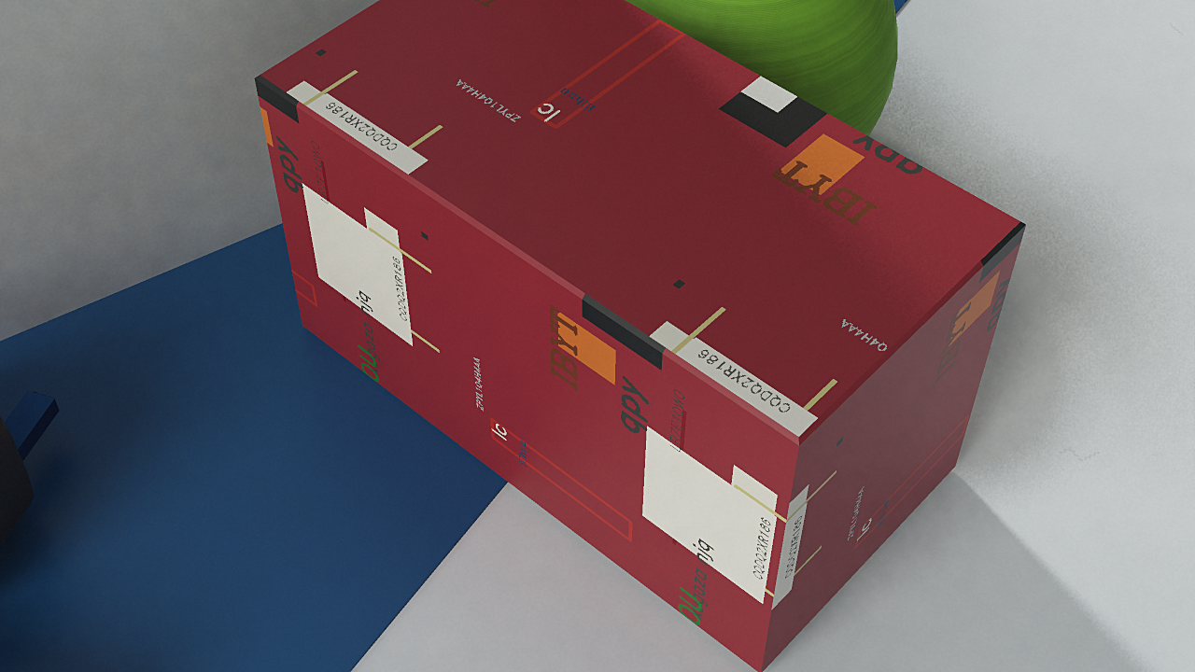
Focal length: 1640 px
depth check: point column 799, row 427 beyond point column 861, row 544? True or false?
False
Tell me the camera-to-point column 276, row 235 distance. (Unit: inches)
15.0
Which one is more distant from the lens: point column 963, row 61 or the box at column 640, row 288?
point column 963, row 61
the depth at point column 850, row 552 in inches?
12.2
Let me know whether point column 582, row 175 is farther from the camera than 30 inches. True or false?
False
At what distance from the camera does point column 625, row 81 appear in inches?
12.1
